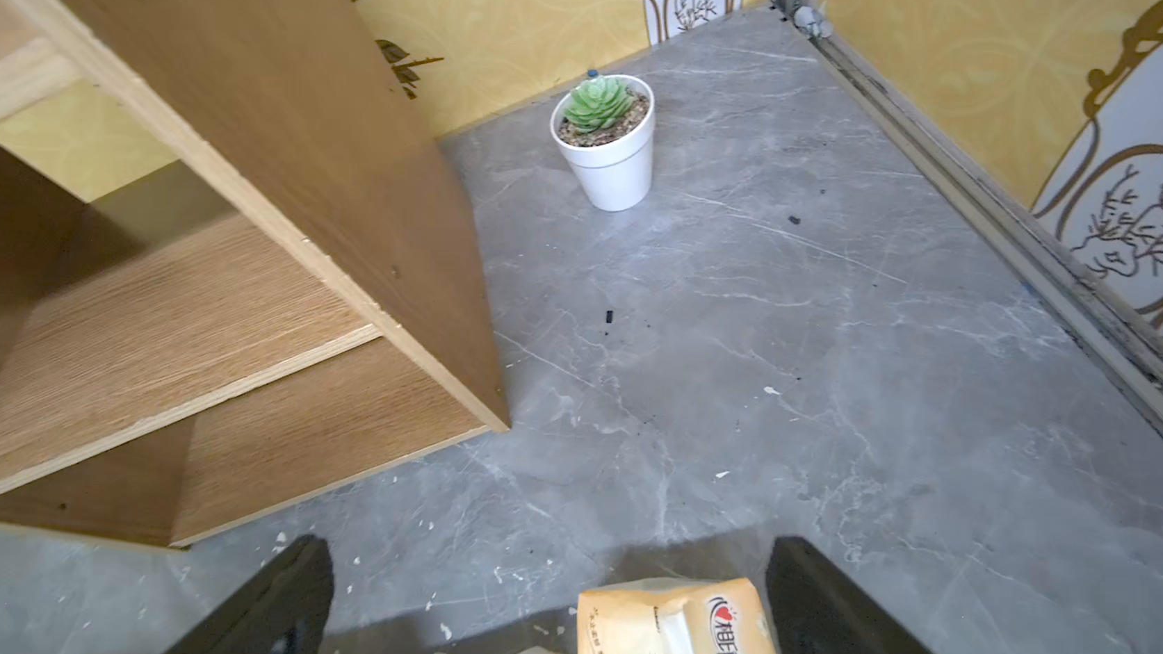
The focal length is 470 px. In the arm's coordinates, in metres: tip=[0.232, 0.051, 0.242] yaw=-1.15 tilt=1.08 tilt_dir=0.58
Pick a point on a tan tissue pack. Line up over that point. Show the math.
Tan tissue pack: pixel (673, 640)
Going straight down, the gripper lands at: (644, 604)
Gap right in the picture ≈ 0.012 m
Gap up in the picture ≈ -0.014 m
Picture right, in the arm's axes = (cos(yaw), sin(yaw)) = (cos(-1.15), sin(-1.15)) = (0.408, -0.913)
Picture up, in the arm's axes = (-sin(yaw), cos(yaw)) = (0.913, 0.408)
Move = gap right × picture right + gap up × picture up = 0.012 × (0.408, -0.913) + (-0.014) × (0.913, 0.408) = (-0.008, -0.017) m
Goal = tip + move = (0.232, 0.051) + (-0.008, -0.017) = (0.224, 0.034) m
Length of the move = √((-0.008)² + (-0.017)²) = 0.019 m
Lined up to begin with (within 0.02 m)? 0.019 < 0.02, so yes
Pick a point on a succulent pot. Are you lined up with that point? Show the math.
Succulent pot: pixel (612, 167)
Going straight down, the gripper lands at: (644, 604)
Gap right in the picture ≈ 0.007 m (measured in the arm's xy plane; from this camera angle, the point appears left of the landing spot)
Gap up in the picture ≈ 0.304 m
Picture right, in the arm's axes = (cos(yaw), sin(yaw)) = (cos(-1.15), sin(-1.15)) = (0.408, -0.913)
Picture up, in the arm's axes = (-sin(yaw), cos(yaw)) = (0.913, 0.408)
Move = gap right × picture right + gap up × picture up = 0.007 × (0.408, -0.913) + 0.304 × (0.913, 0.408) = (0.280, 0.118) m
Goal = tip + move = (0.232, 0.051) + (0.280, 0.118) = (0.512, 0.169) m
Length of the move = √(0.280² + 0.118²) = 0.304 m
Lined up (within 0.02 m)? 0.304 ≥ 0.02, so no
